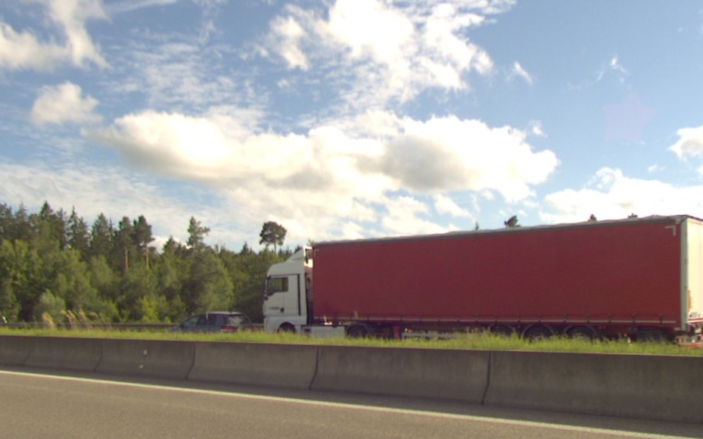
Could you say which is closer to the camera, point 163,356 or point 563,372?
point 563,372

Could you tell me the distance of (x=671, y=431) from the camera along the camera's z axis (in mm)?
8542

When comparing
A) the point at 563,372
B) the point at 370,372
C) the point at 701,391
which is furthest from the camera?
the point at 370,372

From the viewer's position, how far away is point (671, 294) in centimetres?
2051

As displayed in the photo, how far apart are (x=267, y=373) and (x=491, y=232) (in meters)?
12.0

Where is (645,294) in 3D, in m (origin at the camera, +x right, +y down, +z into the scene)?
(8.10, 2.02, 20.97)

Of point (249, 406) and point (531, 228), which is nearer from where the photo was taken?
point (249, 406)

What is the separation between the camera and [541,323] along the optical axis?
2275cm

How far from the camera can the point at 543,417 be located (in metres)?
9.78

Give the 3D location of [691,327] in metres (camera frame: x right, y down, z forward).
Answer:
(9.20, 2.85, 20.54)

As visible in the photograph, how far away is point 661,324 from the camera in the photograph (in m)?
20.6

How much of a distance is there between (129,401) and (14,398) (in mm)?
2282

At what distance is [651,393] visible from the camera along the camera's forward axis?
31.7ft

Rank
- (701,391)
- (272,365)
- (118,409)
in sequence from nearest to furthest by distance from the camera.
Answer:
1. (701,391)
2. (118,409)
3. (272,365)

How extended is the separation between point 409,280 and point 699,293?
30.5 feet

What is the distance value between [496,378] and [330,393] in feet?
10.2

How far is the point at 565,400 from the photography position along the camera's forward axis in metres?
10.3

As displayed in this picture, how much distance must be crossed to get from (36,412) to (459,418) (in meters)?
6.16

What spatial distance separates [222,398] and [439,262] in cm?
1386

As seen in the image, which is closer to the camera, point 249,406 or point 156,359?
point 249,406

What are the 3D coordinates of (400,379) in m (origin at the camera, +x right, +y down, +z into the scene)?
(0.80, 2.53, 12.10)

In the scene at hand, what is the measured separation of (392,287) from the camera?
26.4 metres

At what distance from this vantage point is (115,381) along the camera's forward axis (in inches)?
622
